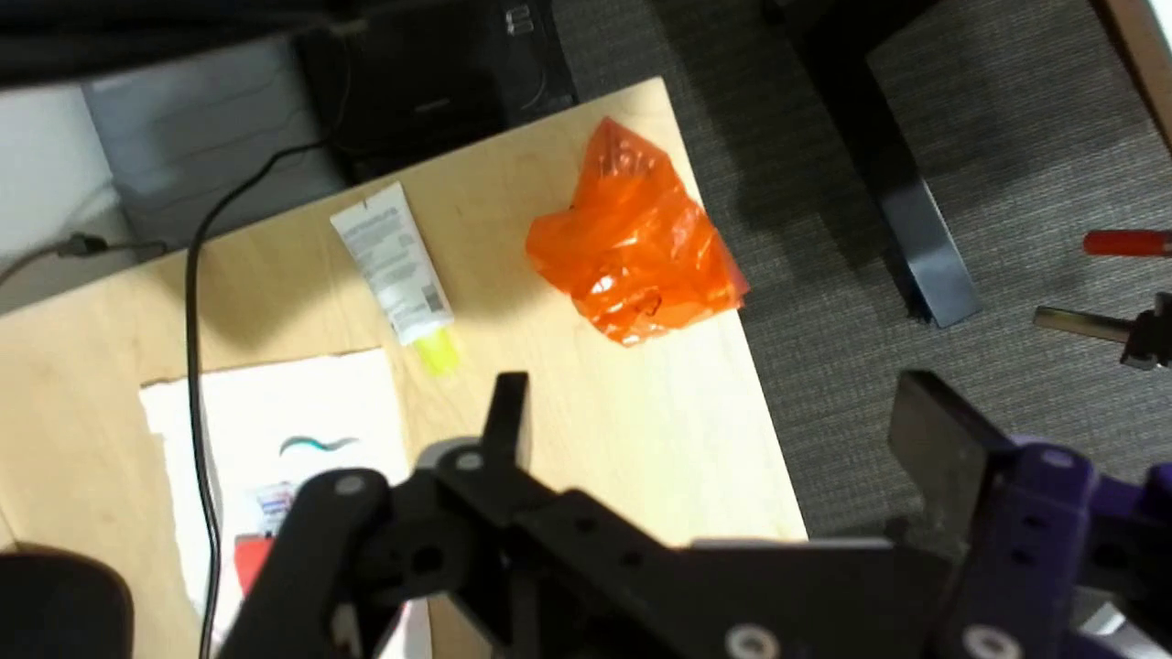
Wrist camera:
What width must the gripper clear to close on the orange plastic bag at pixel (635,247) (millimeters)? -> 117 millimeters
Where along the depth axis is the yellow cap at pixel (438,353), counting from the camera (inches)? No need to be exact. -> 17 inches
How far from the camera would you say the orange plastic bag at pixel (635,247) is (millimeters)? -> 405 millimeters
